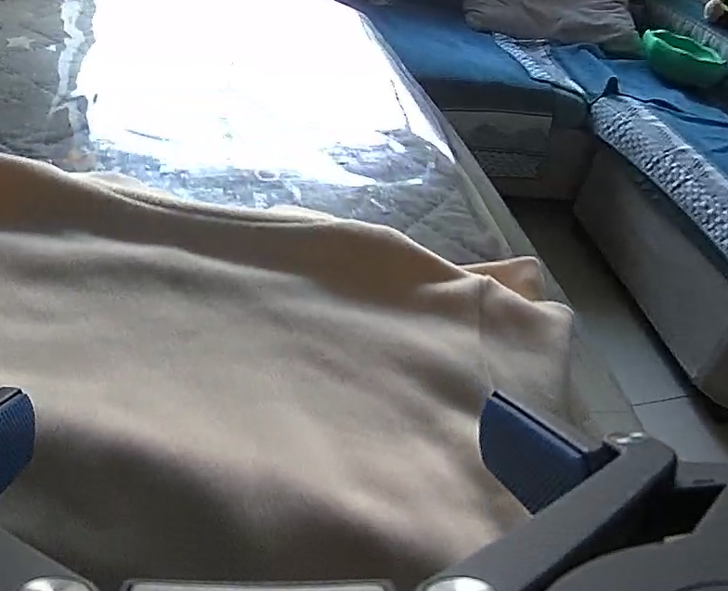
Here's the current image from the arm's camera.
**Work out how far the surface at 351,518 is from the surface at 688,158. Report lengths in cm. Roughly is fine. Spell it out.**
one hundred forty-four centimetres

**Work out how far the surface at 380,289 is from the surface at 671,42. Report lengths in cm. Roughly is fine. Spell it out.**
one hundred ninety-nine centimetres

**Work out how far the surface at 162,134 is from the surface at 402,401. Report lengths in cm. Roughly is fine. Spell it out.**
twenty-one centimetres

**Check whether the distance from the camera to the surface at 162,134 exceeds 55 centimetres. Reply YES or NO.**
NO

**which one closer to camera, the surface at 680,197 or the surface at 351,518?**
the surface at 351,518

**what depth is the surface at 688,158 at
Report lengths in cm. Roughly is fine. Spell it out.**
one hundred thirty-seven centimetres

